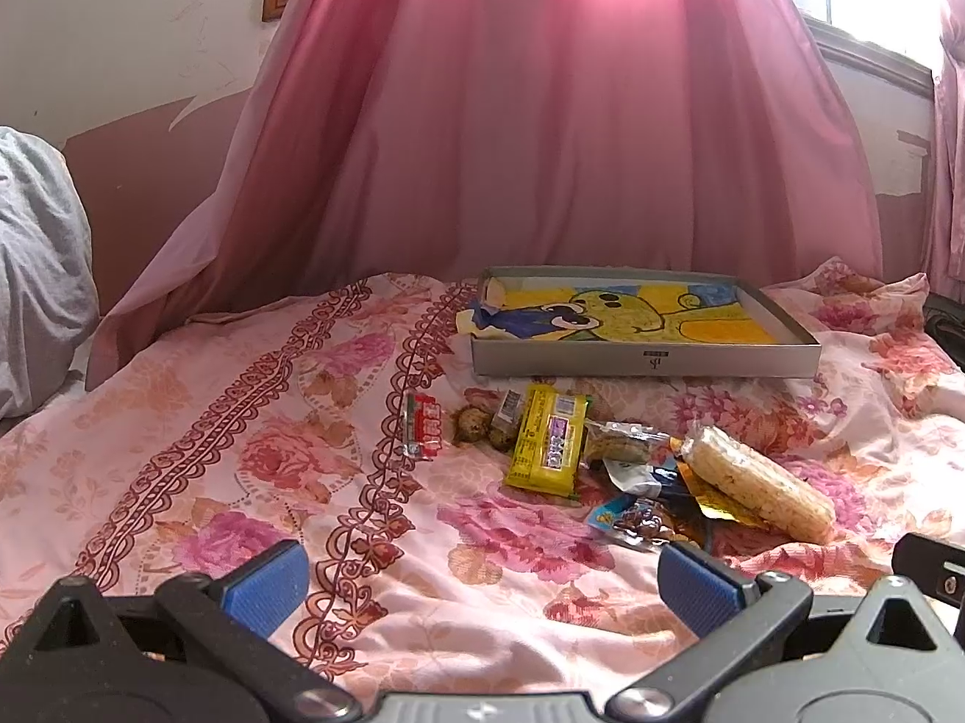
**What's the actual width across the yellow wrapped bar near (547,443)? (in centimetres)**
5.4 centimetres

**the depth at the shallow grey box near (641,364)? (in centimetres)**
49.1 centimetres

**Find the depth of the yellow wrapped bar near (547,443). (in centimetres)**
43.8 centimetres

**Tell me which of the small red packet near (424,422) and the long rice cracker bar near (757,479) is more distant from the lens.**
the small red packet

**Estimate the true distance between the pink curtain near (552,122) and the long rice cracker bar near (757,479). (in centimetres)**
66.4 centimetres

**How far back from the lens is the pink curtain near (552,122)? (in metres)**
0.773 metres

